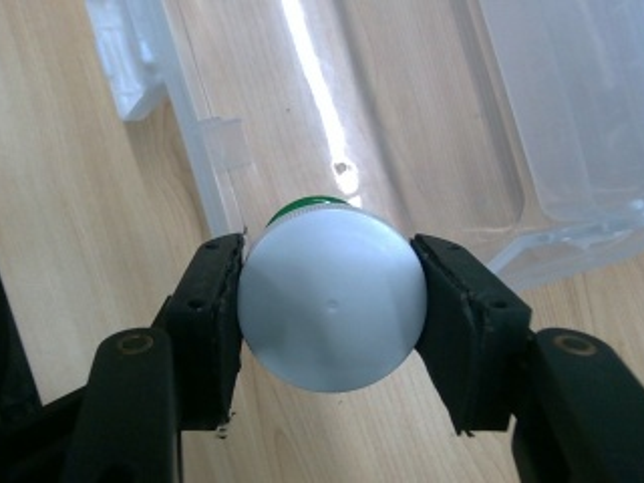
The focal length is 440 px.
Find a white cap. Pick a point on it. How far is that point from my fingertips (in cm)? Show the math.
Where the fingertips would meet: pixel (325, 266), depth ≈ 11.2 cm
White cap: pixel (331, 282), depth ≈ 8.4 cm
Ahead = object depth - fingertip depth = 8.4 - 11.2 = -2.8 cm
Right of the fingertips ≈ -0.1 cm
Down from the fingertips ≈ 0.1 cm
Total distance = sqrt(ahead^2 + right^2 + down^2) = sqrt((-2.8)^2 + (-0.1)^2 + 0.1^2) = 2.8 cm
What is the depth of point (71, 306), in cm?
26.9
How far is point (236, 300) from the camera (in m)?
0.087
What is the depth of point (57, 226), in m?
0.269
